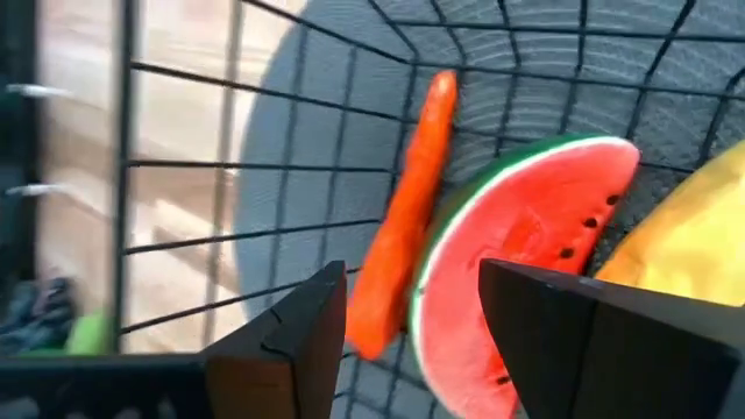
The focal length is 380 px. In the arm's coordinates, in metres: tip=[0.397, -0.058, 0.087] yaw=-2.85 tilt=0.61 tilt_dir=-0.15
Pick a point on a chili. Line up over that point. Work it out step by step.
Chili: at (402, 221)
Going straight down, the gripper lands at: (497, 230)
Error right in the picture: about -0.037 m
Error up in the picture: about 0.005 m
Picture right, in the arm's axes = (cos(yaw), sin(yaw)) = (cos(-2.85), sin(-2.85)) = (-0.958, -0.287)
Picture up, in the arm's axes = (-sin(yaw), cos(yaw)) = (0.287, -0.958)
Move = error right * picture right + error up * picture up = -0.037 * (-0.958, -0.287) + 0.005 * (0.287, -0.958) = (0.037, 0.006) m
New position = tip + move = (0.397, -0.058) + (0.037, 0.006) = (0.434, -0.052) m
Distance to move = sqrt(0.037^2 + 0.006^2) = 0.037 m
Already lined up (within 0.02 m)? 0.037 >= 0.02, so no
